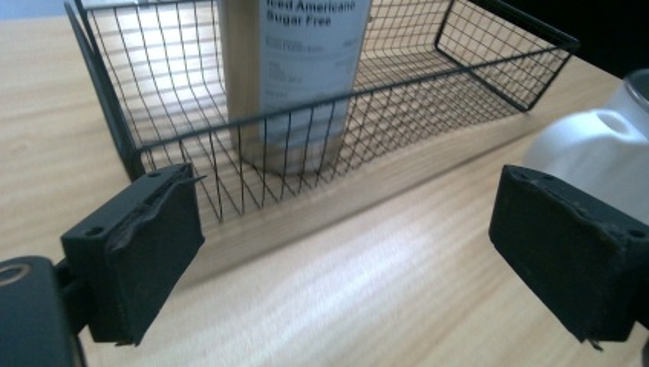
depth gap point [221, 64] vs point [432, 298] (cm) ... 13.3
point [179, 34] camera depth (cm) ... 36.0
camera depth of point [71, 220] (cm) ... 19.6
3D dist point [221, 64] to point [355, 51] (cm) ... 18.8
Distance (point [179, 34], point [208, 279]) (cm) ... 29.4
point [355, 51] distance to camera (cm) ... 18.9
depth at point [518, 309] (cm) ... 19.7
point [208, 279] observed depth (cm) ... 18.4
